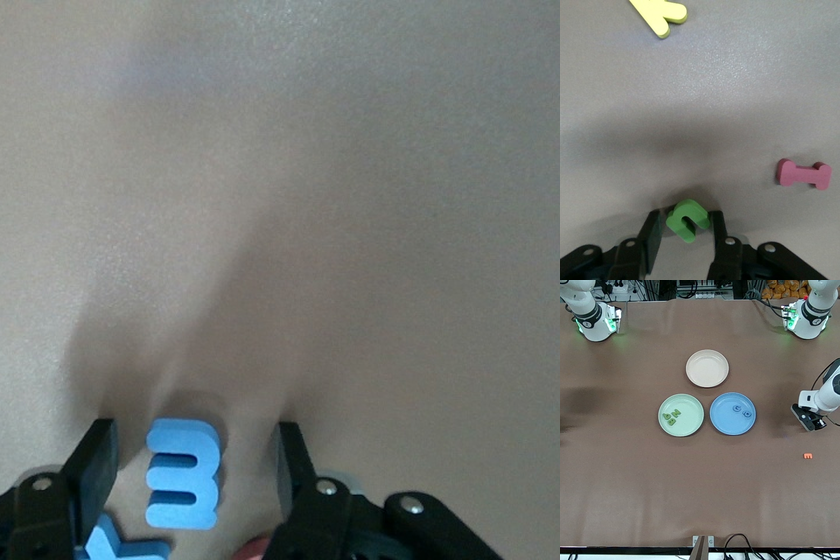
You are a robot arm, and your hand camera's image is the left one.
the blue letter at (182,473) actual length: 38 millimetres
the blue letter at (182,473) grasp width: 23 millimetres
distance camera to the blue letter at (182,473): 148 millimetres
